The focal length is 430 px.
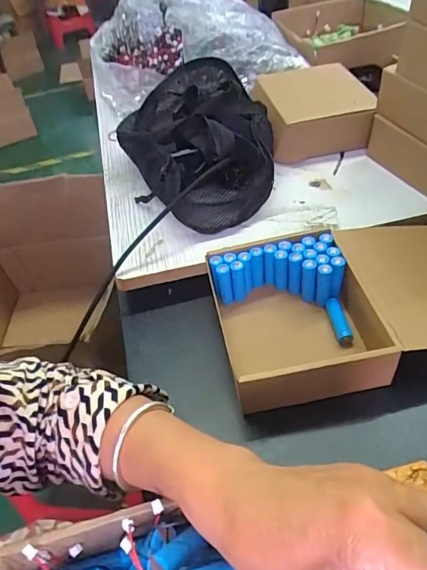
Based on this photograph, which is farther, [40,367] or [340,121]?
[340,121]

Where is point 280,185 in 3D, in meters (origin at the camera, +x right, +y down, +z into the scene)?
(0.086, -0.126, 0.550)

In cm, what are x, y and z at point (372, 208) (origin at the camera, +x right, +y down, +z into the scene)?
(17.9, -8.6, 48.6)

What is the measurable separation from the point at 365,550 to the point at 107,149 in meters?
0.626

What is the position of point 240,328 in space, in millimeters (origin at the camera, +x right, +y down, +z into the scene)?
(28, 44, 440)

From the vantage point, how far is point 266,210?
50.8 centimetres

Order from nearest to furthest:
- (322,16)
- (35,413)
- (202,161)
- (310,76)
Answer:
(35,413) → (202,161) → (310,76) → (322,16)

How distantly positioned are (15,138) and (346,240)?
2.349 m

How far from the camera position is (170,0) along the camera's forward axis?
75.0cm

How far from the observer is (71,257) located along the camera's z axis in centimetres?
80.4

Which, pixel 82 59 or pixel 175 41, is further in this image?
pixel 82 59

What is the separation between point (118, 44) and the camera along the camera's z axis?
85.3 cm

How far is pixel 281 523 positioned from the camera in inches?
7.08

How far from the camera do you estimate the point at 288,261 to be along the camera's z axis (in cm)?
43.1

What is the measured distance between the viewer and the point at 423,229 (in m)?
0.475

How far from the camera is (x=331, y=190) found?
528 millimetres

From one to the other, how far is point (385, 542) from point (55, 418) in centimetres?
23.2

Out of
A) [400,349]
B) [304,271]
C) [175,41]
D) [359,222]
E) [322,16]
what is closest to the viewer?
[400,349]

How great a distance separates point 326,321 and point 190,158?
0.257 meters

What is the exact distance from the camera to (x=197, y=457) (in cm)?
24.3

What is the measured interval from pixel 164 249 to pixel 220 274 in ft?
0.261

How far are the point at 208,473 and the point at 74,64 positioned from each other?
9.286 ft

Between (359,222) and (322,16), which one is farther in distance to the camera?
(322,16)
